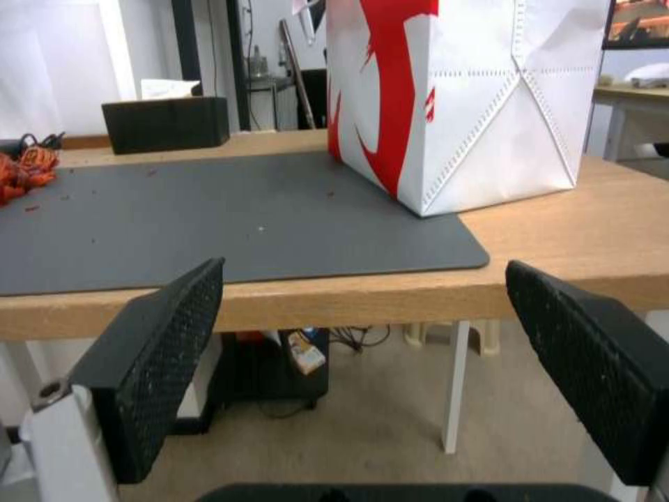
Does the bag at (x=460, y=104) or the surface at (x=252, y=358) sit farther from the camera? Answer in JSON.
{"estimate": "surface at (x=252, y=358)"}
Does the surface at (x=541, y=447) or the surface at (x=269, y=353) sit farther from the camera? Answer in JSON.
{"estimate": "surface at (x=269, y=353)"}
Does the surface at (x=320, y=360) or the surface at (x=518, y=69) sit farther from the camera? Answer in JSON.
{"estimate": "surface at (x=320, y=360)"}
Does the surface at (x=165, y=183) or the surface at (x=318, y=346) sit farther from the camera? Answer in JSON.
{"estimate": "surface at (x=318, y=346)"}
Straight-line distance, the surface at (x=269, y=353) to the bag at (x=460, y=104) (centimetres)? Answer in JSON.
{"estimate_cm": 116.8}
